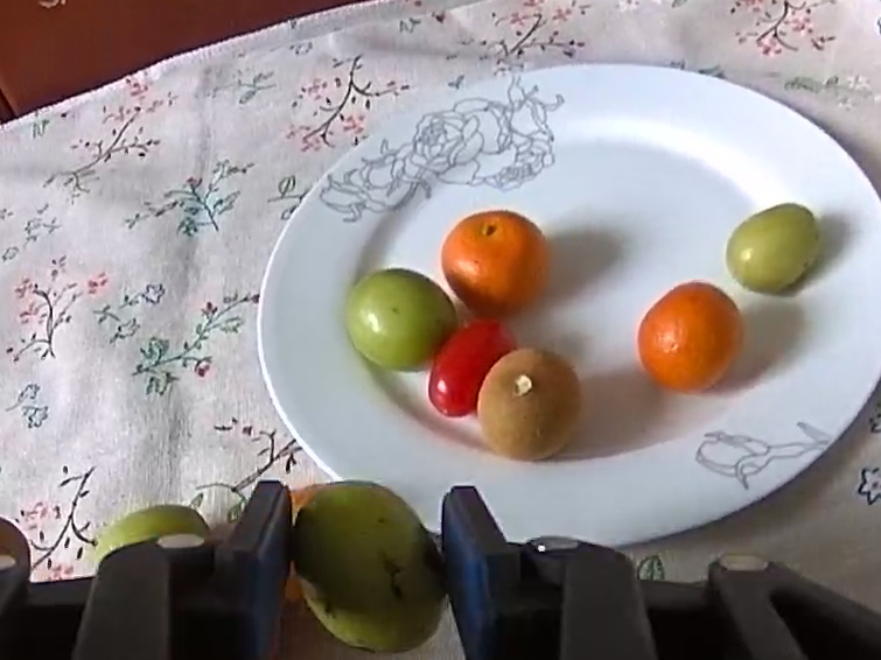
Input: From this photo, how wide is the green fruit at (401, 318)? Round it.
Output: Approximately 3 centimeters.
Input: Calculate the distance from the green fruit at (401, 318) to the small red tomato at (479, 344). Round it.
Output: Looks like 2 centimeters.
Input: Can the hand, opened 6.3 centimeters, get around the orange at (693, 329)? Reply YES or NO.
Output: YES.
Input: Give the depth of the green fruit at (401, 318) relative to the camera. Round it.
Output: I'd say 25 centimeters.
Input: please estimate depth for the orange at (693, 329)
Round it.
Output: Maybe 21 centimeters.
